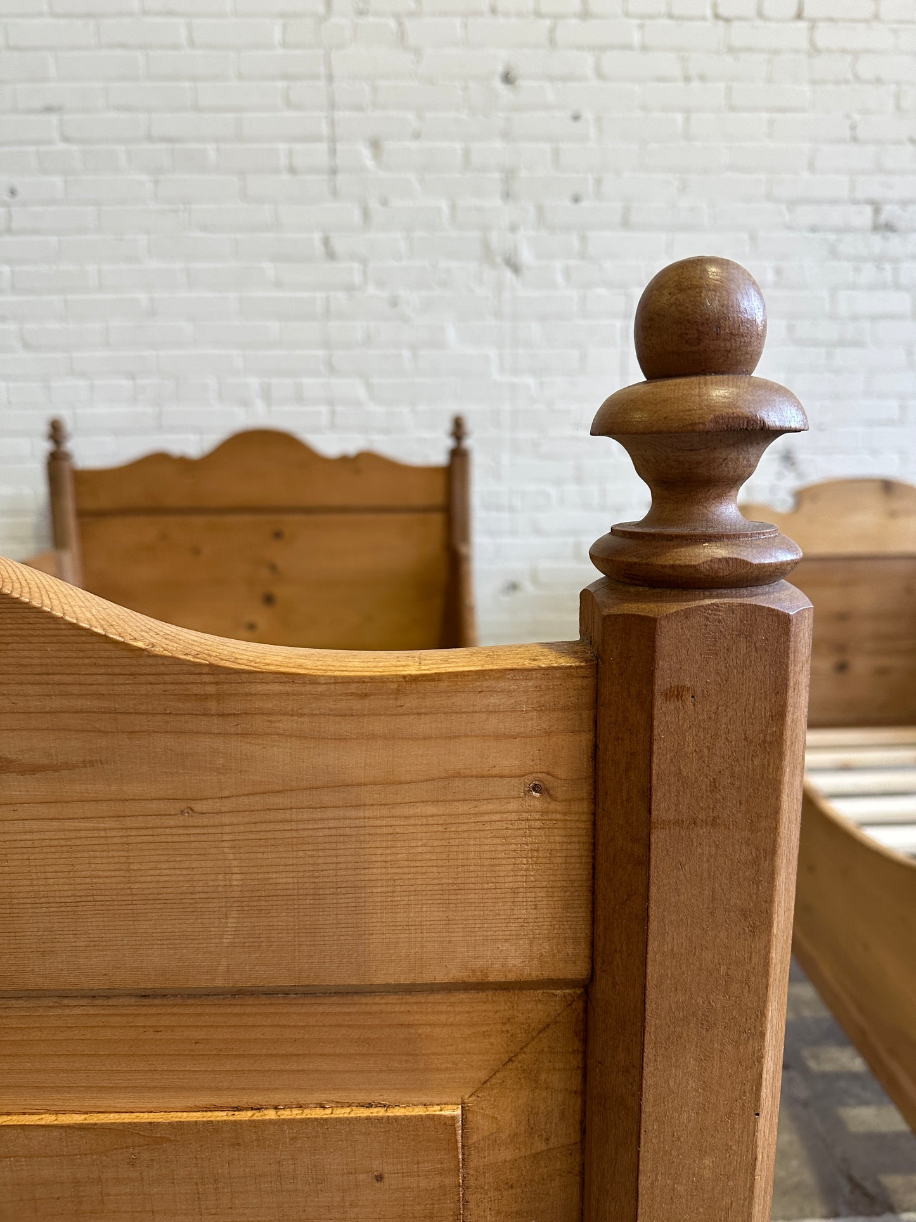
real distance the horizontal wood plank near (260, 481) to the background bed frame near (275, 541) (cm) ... 15
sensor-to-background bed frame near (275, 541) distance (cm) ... 285
